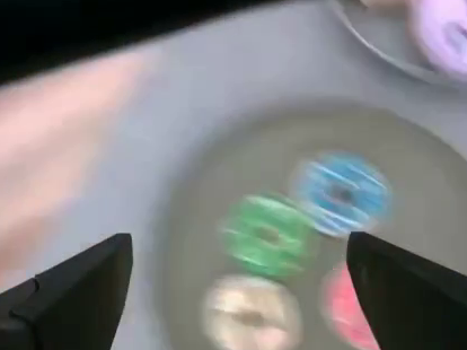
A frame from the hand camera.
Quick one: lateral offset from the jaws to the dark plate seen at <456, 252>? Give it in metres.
0.127 m right

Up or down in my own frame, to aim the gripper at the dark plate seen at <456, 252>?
down

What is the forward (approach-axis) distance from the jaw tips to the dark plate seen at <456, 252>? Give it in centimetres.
8.0 cm

